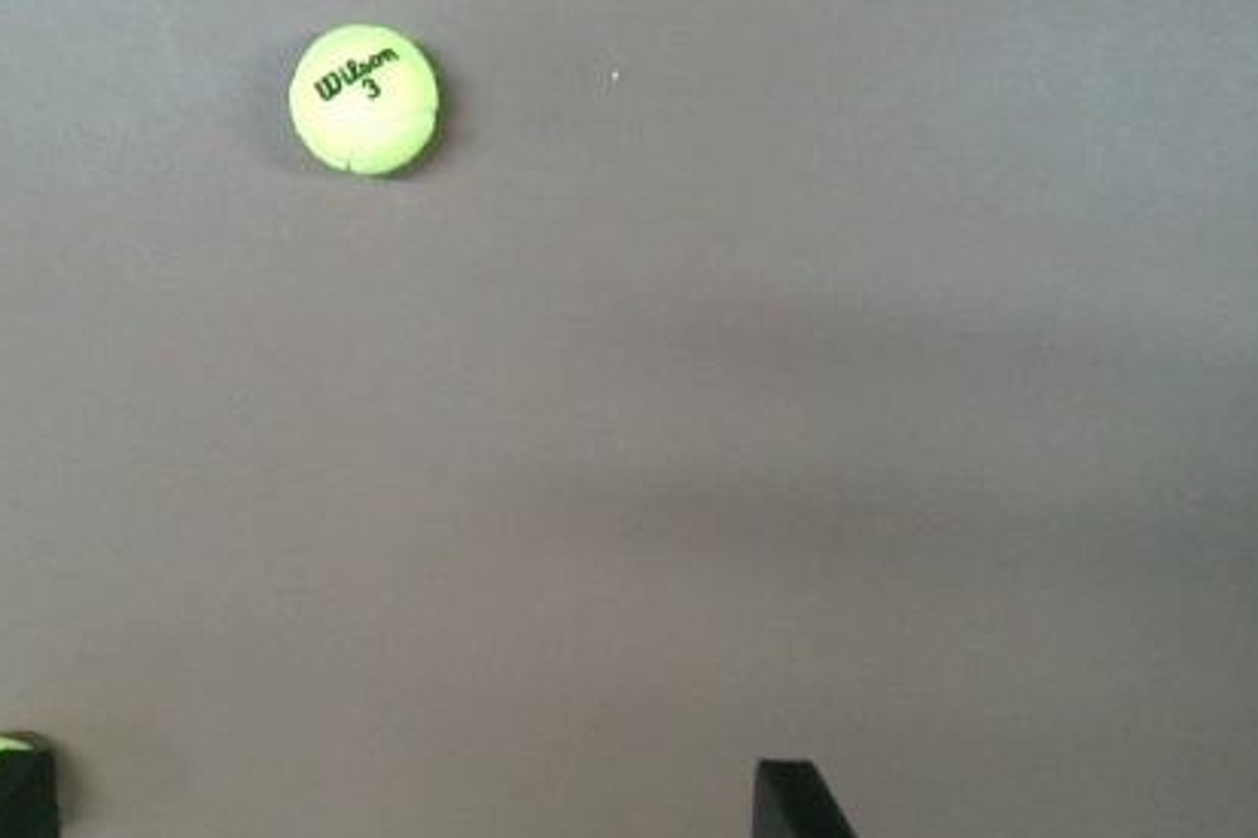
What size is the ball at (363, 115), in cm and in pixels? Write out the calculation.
Physical size ≈ 6.6 cm
Opposite edges: (363, 25), (363, 172)
Apparent size = 172 - 25 = 147 px
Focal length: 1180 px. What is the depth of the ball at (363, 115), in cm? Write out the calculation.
Distance = focal length · physical size / apparent size = 1180 · 6.6 / 147 = 53.0 cm
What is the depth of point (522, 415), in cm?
61.7
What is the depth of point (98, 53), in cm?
58.5
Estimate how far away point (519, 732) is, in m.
0.65
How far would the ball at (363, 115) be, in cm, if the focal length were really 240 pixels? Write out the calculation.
Distance = focal length · physical size / apparent size = 240 · 6.6 / 147 = 10.8 cm
